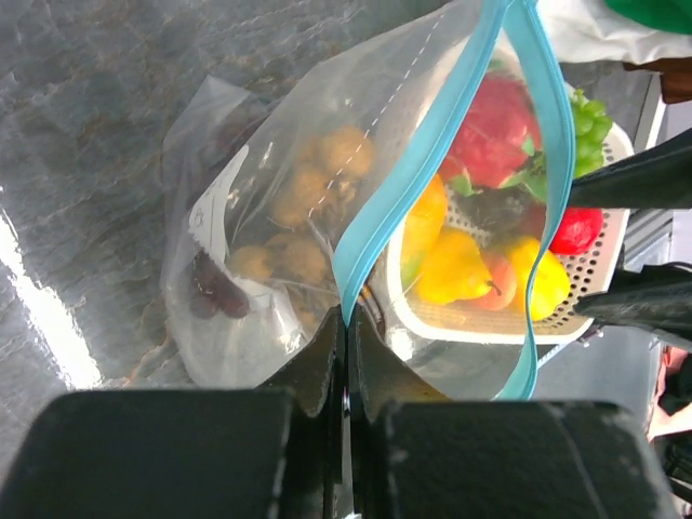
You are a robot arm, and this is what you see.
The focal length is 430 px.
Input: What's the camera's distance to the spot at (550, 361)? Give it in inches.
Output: approximately 25.4 in
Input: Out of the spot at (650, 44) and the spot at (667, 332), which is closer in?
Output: the spot at (667, 332)
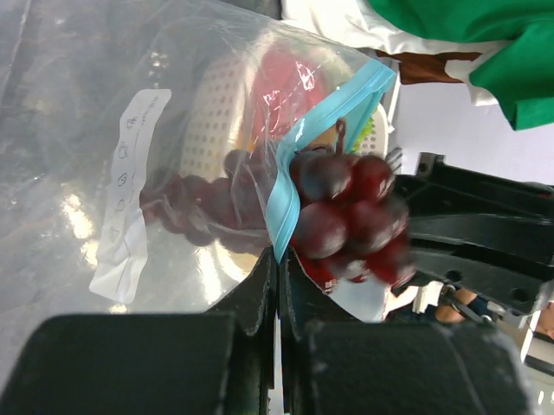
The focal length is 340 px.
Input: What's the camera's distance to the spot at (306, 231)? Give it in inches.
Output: approximately 5.6 in
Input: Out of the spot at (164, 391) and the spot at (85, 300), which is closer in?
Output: the spot at (164, 391)
